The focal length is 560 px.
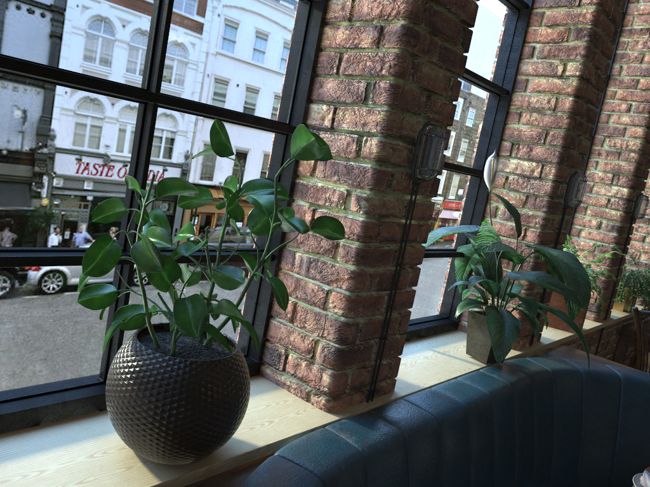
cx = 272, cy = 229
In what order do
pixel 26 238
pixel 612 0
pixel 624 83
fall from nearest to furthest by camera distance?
1. pixel 26 238
2. pixel 612 0
3. pixel 624 83

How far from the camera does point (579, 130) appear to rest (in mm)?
2236

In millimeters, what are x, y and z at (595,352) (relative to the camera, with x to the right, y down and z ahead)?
(1898, 722, 3276)

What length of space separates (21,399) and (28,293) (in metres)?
0.22

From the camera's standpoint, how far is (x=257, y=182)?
1061mm

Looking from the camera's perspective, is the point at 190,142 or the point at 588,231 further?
the point at 588,231

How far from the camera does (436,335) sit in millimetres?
2276

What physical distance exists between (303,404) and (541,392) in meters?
1.08

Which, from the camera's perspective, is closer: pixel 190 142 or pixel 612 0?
pixel 190 142

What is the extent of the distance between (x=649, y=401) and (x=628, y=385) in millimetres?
89

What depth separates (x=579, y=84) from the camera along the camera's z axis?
213 cm

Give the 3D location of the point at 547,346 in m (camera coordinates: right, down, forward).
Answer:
(1.22, 0.52, 2.47)

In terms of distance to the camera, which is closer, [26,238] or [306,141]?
[306,141]

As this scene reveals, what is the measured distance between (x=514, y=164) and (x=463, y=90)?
0.42 metres

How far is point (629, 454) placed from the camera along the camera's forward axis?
2.14m

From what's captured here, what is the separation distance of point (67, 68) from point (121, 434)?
68 cm

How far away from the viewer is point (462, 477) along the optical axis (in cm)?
154

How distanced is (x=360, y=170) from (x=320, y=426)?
0.61 meters

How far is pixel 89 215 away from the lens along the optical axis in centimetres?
113

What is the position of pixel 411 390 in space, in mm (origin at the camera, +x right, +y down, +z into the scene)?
(411, 473, 1641)

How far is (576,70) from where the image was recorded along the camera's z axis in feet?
6.99

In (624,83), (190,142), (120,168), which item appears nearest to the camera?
(120,168)

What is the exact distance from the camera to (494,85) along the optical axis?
86.2 inches
